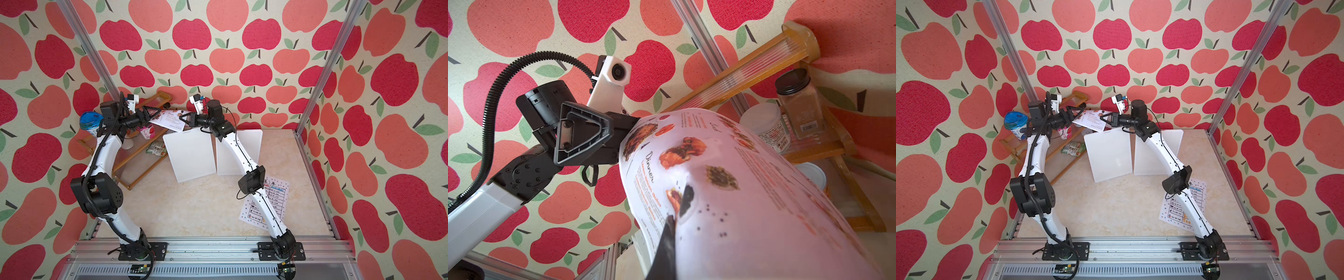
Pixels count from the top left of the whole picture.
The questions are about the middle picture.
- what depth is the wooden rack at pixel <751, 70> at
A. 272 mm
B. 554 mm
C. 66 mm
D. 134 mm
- A
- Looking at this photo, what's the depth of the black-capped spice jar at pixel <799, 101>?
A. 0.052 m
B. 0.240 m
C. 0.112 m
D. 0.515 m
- B
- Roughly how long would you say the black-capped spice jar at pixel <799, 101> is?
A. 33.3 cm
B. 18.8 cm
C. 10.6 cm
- C
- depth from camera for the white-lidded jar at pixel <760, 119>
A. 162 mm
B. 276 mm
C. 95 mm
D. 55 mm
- B
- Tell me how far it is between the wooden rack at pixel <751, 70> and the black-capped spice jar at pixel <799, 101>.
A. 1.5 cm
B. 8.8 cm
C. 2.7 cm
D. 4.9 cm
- B
